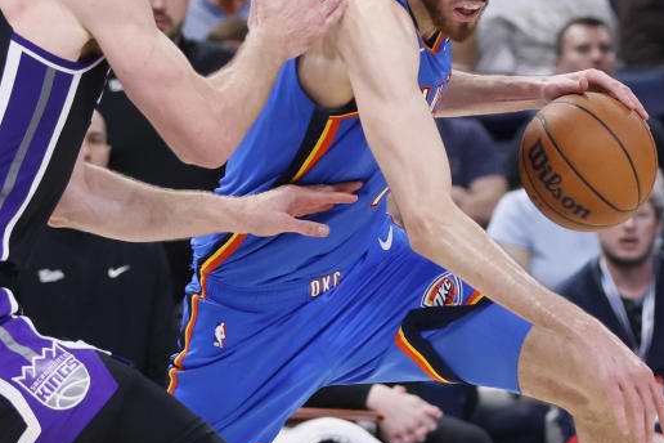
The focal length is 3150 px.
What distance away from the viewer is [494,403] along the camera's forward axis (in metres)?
13.9

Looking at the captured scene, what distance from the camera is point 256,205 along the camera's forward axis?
27.2 ft

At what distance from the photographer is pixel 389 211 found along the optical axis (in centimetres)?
1066

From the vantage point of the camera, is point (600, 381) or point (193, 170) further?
point (193, 170)

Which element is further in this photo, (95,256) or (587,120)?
(95,256)

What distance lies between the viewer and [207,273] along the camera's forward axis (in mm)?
9242

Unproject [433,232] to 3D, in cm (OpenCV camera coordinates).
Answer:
(25, 3, 770)

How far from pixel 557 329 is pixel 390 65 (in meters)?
0.84

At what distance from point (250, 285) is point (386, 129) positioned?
1.36 m

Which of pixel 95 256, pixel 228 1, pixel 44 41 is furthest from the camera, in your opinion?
pixel 228 1

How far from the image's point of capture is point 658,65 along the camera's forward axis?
18145 mm

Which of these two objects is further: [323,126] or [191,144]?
[323,126]

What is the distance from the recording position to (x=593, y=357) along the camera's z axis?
7611mm

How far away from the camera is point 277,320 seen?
904cm

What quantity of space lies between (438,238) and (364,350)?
1.32 m

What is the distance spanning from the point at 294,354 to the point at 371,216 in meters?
0.46

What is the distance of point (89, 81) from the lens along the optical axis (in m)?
7.11

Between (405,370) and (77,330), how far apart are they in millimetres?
3360

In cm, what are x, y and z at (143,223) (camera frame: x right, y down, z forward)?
(-50, 1, 829)

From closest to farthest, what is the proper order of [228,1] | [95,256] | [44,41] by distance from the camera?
[44,41] < [95,256] < [228,1]

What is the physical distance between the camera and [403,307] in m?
8.96

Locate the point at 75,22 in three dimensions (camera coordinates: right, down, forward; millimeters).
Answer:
(-560, -434, 6874)

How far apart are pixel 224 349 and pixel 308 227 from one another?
868 millimetres
